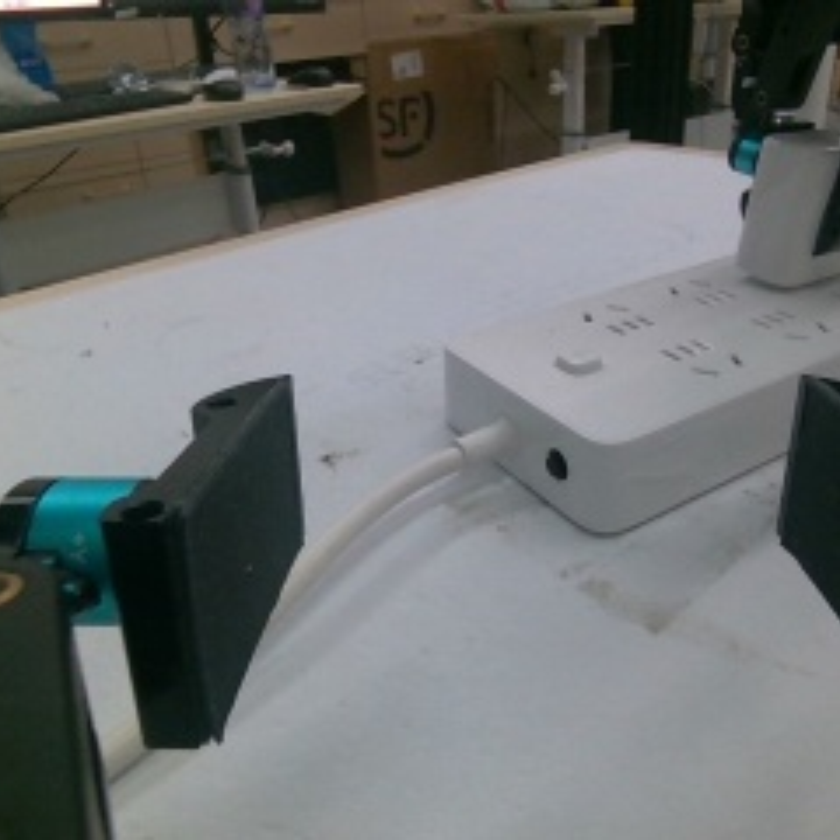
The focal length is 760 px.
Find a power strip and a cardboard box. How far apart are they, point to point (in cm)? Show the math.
Power strip: at (638, 379), depth ≈ 22.1 cm
Cardboard box: at (418, 134), depth ≈ 274.0 cm
Difference in the image plane ≈ 103.9 cm
Depth difference = 274.0 - 22.1 = 251.9 cm
Total distance = √(difference in the image plane² + depth difference²) = √(103.9² + 251.9²) = 272.5 cm
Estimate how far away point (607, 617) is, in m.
0.179
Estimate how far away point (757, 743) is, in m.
0.147
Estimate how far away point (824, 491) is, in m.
0.098
